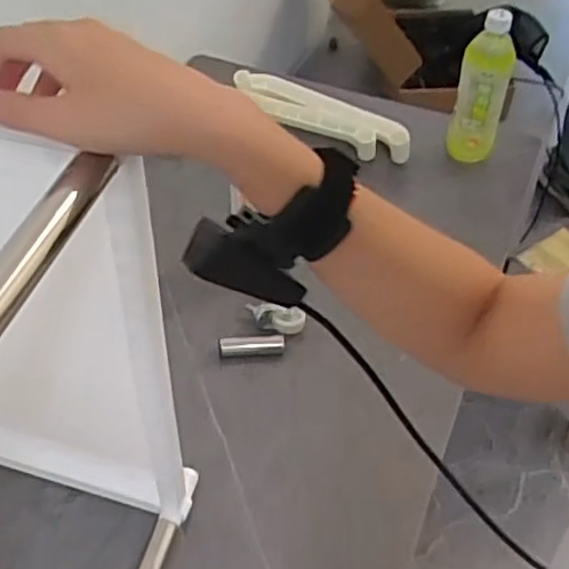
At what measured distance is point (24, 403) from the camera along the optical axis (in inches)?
26.34

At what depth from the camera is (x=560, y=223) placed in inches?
82.00

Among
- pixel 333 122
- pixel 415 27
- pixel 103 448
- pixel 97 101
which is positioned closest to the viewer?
pixel 97 101

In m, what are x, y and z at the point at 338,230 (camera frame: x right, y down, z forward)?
(0.028, -0.028, 0.376)

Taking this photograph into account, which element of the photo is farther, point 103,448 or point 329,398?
point 329,398

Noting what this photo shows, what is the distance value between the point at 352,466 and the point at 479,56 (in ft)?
1.937

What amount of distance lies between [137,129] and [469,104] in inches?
30.93

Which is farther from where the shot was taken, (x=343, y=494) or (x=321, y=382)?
(x=321, y=382)

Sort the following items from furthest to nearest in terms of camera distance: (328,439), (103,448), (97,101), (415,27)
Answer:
1. (415,27)
2. (328,439)
3. (103,448)
4. (97,101)

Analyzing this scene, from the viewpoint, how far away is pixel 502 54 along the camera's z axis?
39.14 inches

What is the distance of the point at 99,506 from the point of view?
701 mm

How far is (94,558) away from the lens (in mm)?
667

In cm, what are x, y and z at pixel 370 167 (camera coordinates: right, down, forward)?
(12.6, -17.2, 106.8)

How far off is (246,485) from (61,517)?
0.179 meters

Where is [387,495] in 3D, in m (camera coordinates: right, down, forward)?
(0.099, 0.202, 0.717)

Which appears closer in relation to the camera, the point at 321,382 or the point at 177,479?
the point at 177,479

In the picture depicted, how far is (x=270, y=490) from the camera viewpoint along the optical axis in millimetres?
723

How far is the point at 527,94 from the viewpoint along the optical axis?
186.6cm

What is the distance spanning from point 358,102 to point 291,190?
0.826 meters

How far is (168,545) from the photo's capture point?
672 mm

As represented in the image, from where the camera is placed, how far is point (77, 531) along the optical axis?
68.1cm

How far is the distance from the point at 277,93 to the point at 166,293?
42.6cm

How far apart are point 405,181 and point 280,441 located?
45.8cm
